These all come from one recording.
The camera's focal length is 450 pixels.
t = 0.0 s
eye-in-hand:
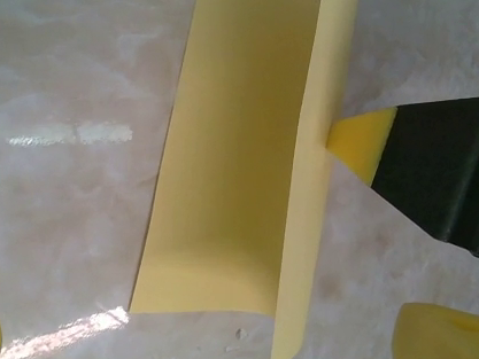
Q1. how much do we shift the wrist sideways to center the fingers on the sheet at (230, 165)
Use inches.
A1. 0.7 inches to the right

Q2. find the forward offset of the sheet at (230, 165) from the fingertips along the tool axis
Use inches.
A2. 5.9 inches

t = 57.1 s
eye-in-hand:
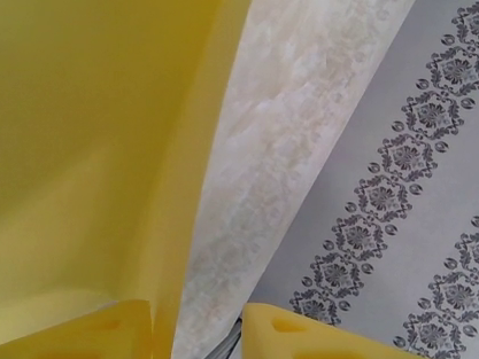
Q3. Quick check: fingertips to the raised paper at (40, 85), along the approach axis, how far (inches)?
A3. 1.0 inches

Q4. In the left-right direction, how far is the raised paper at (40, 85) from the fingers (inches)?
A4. 1.3 inches to the left

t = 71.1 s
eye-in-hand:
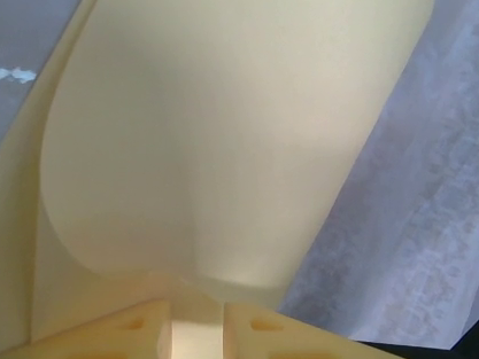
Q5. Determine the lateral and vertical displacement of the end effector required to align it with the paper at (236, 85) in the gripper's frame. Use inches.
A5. 0.3 inches to the right, 1.8 inches up

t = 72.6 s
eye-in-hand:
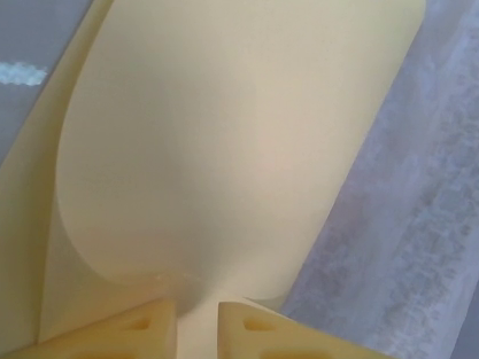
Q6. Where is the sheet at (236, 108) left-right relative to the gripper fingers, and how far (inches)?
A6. 0.3 inches to the right

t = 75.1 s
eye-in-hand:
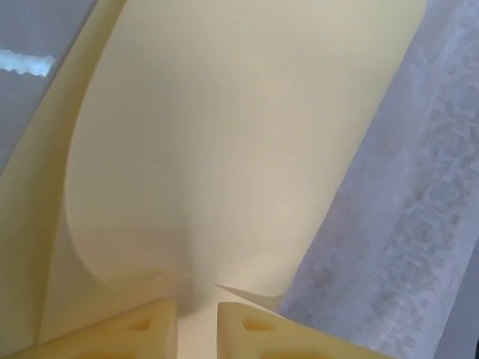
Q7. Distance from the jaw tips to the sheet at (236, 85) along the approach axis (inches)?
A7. 0.7 inches

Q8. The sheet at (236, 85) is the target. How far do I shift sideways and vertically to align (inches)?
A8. 0.3 inches to the right, 1.8 inches up

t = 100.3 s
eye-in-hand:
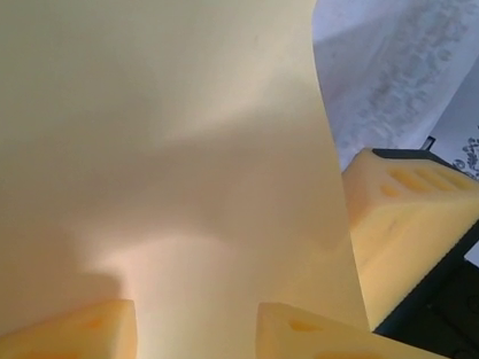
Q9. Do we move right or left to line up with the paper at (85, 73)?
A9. left

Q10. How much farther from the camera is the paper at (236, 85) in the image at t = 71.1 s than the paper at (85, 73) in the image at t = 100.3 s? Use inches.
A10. 1.3 inches

